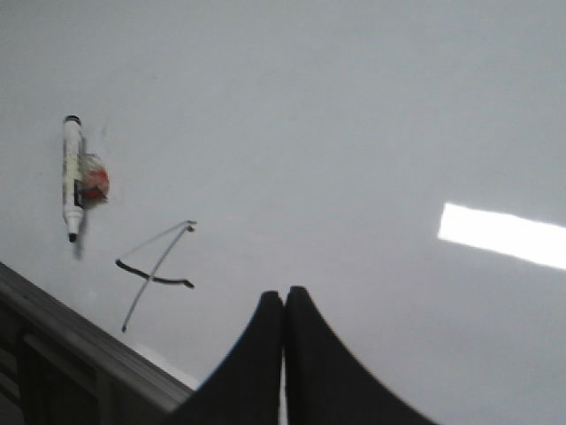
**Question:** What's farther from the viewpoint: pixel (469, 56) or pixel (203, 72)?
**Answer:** pixel (203, 72)

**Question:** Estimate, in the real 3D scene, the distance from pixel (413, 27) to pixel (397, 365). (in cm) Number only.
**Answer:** 25.5

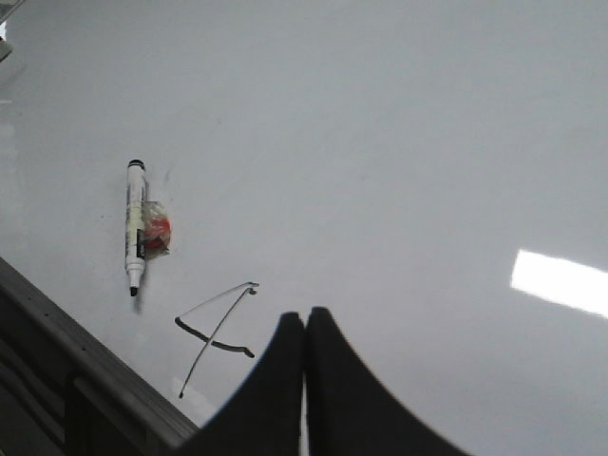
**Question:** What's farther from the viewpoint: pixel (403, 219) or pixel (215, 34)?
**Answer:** pixel (215, 34)

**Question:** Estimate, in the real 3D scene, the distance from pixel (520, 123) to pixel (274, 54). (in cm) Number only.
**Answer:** 26.1

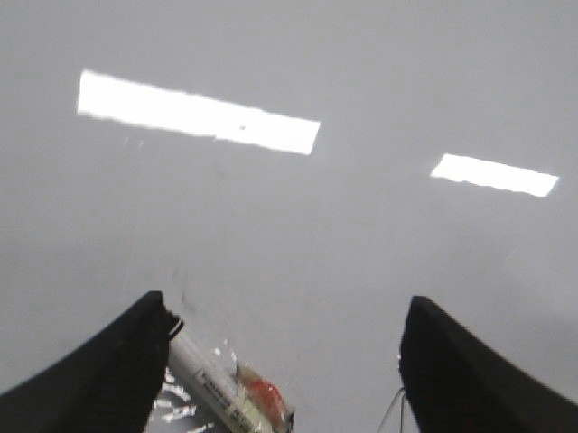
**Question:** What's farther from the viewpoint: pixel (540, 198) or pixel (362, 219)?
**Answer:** pixel (540, 198)

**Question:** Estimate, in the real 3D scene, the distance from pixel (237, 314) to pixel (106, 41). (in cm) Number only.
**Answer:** 16.0

